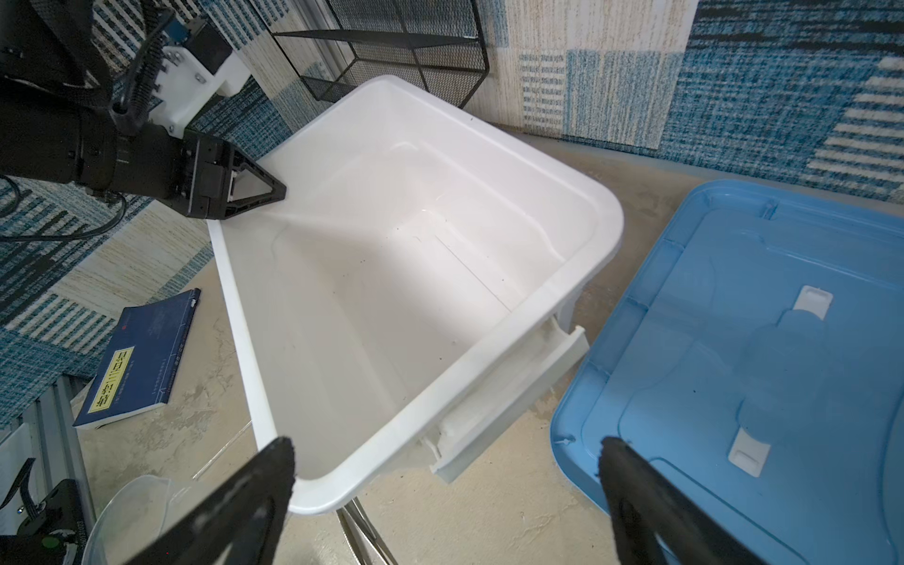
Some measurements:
<question>Would the blue lid get closer to the centre if the camera's view shifted left?</question>
<answer>no</answer>
<question>After a horizontal flip of this frame, like a selfie preview, where would the blue lid appear: right or left?</question>
<answer>left</answer>
